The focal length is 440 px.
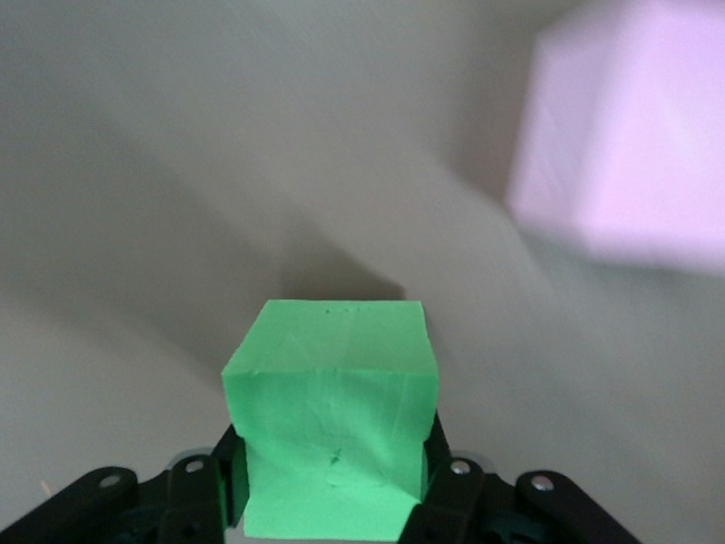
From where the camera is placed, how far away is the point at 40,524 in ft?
0.301

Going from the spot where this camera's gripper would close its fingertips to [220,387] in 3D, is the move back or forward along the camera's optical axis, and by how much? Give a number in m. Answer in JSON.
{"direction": "forward", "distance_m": 0.035}

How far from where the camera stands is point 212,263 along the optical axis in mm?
183

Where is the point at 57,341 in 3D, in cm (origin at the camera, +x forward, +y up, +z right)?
(19.3, -2.9, -13.7)

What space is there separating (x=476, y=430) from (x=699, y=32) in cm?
16.8

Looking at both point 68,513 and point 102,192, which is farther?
point 102,192

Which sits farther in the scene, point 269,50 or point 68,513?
point 269,50

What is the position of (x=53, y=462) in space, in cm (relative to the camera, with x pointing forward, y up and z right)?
(21.0, -9.0, -15.1)

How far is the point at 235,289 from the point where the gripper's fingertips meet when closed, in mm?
76

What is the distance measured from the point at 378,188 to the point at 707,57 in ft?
0.346

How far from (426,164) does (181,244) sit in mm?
105

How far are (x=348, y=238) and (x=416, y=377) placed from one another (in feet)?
0.249

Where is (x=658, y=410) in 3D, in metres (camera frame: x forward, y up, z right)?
(0.204, -0.063, 0.137)

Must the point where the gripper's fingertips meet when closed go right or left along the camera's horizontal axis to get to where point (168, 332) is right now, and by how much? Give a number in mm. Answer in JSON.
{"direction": "left", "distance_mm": 76}

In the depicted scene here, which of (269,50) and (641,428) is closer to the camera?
(269,50)

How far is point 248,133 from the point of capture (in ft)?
0.553

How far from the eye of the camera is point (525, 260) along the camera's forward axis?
0.183m

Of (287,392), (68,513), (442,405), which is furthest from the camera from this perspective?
(442,405)

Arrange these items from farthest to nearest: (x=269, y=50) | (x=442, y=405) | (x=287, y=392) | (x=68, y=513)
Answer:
(x=442, y=405) → (x=269, y=50) → (x=287, y=392) → (x=68, y=513)

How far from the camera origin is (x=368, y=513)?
13.5cm

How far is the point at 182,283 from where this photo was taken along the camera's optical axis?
185 millimetres

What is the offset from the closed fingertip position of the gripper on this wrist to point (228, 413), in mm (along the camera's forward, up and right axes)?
(39, -1, -54)

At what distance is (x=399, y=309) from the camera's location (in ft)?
0.540

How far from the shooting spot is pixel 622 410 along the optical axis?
0.204 m

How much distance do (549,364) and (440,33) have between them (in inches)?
5.70

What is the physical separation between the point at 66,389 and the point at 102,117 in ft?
0.403

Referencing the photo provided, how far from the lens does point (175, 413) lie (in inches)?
7.99
